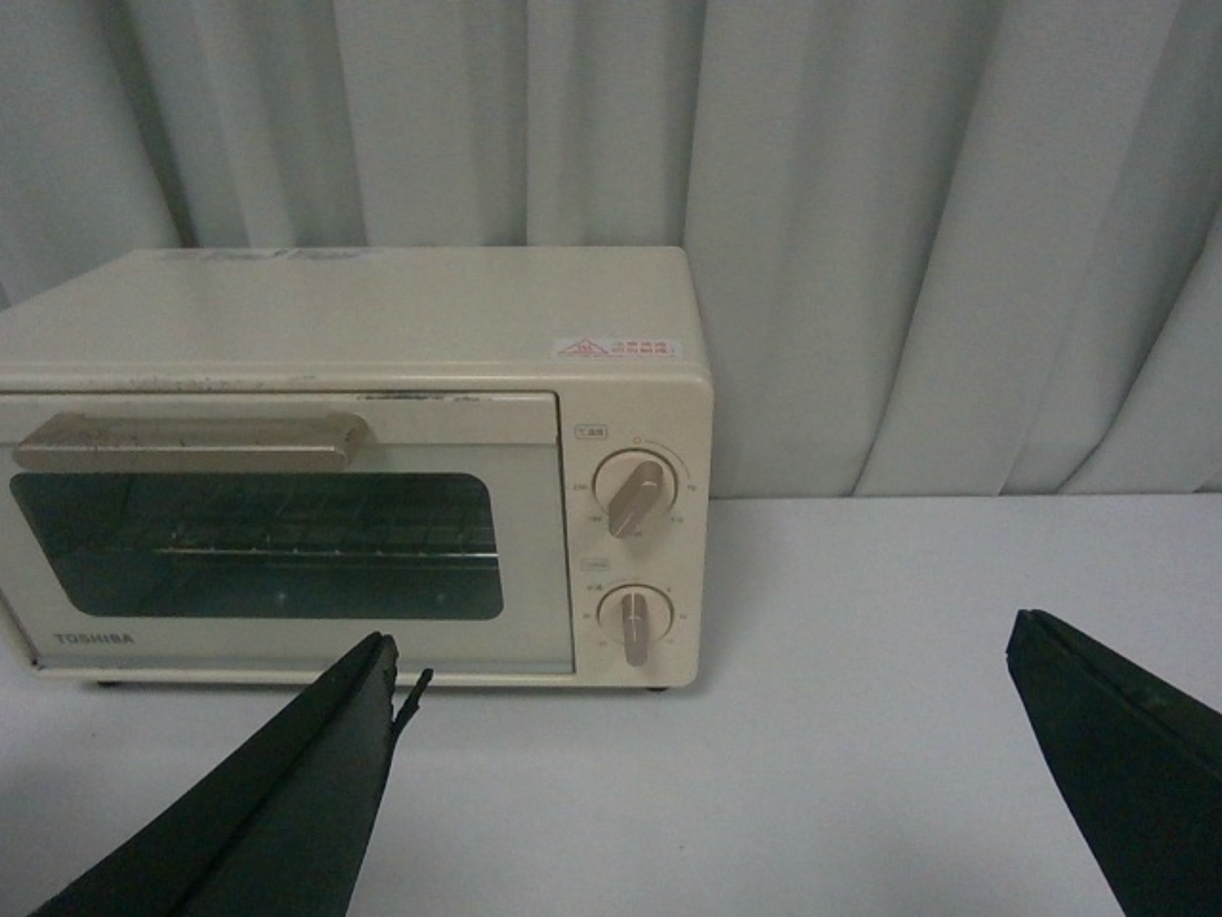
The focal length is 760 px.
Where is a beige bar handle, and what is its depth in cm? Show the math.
Location: (69, 444)
Endpoints: (21, 443), (359, 443)
Span in the image = 359 - 21 = 338 px
Actual span ≈ 13.3 cm
Distance from the camera = focal length × actual span / span in the image = 760 × 13.3 / 338 = 29.9 cm
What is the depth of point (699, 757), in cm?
39.2
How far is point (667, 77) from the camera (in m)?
0.430
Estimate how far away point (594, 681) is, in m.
0.395
